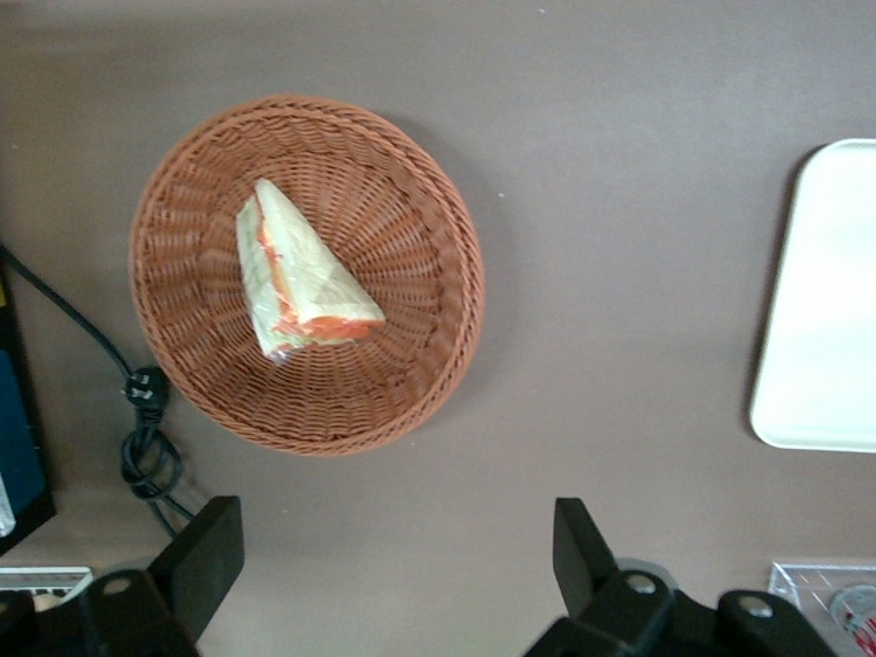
**Question:** In photo terms, if a rope tied to the sandwich is pulled leftwards, does the sandwich move toward the centre or away from the centre?
1. toward the centre
2. away from the centre
**Answer:** 2

**Question:** Which direction, right or left, would the sandwich travel in this view if relocated farther from the gripper on the same side?
1. left
2. right
**Answer:** 1

